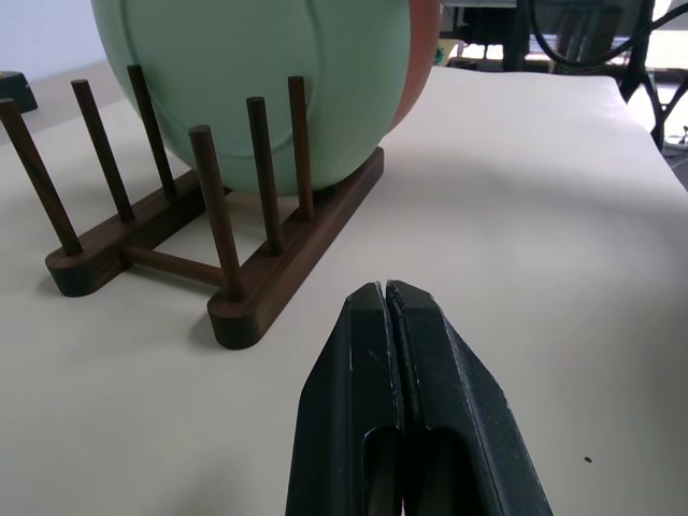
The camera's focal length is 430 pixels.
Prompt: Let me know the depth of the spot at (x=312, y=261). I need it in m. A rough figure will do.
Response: about 0.24 m

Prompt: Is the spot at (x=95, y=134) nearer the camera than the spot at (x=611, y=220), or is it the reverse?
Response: the spot at (x=95, y=134)

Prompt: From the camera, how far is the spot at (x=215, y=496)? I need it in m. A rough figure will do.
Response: about 0.14 m

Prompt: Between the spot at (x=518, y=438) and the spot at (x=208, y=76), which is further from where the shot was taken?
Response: the spot at (x=208, y=76)

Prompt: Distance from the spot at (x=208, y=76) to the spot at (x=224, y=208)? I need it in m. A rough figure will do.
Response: about 0.10 m

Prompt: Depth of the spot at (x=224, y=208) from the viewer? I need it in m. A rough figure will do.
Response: about 0.17 m

